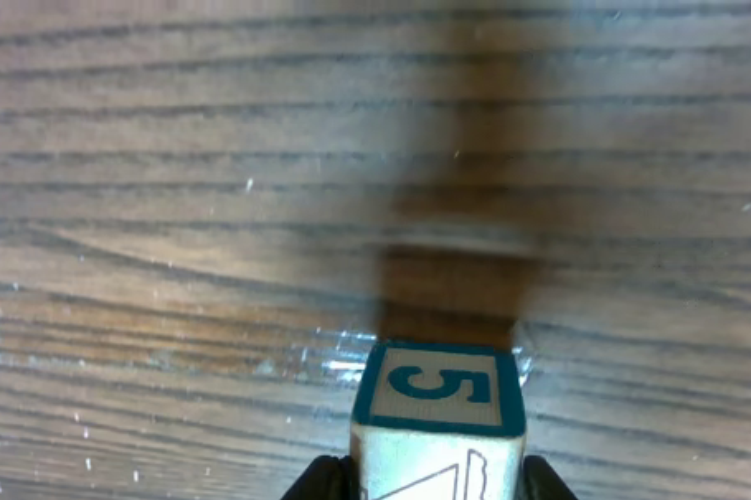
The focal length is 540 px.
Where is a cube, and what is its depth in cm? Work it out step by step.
Location: (438, 415)
Opposite edges: (351, 442), (520, 459)
Size in pixels = sqrt((520 - 351)^2 + (459 - 442)^2) = 170 px
Actual size ≈ 2.8 cm
Distance = focal length * actual size / size in pixels = 540 * 2.8 / 170 = 8.9 cm
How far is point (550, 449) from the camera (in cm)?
12.4
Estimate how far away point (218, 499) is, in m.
0.14
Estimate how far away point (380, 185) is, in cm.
10.2
